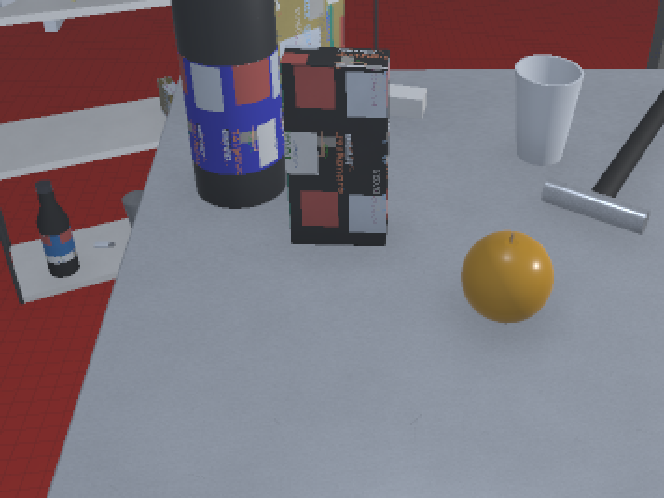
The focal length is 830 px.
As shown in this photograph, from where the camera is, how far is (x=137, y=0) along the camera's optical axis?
1.673 metres

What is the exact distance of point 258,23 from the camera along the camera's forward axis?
0.745m

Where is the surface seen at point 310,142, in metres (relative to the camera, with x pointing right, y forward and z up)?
(-0.018, 0.733, 0.092)

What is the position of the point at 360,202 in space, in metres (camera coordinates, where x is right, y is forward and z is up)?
(0.026, 0.768, 0.043)

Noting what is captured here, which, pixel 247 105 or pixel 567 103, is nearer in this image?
pixel 247 105

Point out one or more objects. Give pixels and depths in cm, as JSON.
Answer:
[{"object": "block", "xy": [407, 101], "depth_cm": 97.7}, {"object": "cup", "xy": [545, 107], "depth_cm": 84.4}, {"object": "hammer", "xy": [616, 174], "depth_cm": 83.7}, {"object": "box", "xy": [336, 144], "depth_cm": 73.2}]

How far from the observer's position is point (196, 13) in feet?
2.397

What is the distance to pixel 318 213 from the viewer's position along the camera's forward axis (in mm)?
780

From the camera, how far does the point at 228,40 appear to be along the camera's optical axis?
0.742m

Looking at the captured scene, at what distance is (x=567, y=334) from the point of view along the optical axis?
27.30 inches

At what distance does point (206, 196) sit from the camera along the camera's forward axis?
861 mm

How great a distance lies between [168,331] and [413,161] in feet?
1.074

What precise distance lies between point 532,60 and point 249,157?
12.73 inches

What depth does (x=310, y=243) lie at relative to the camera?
0.803m

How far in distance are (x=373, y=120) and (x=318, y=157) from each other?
63 millimetres

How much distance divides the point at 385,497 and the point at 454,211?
0.334 m
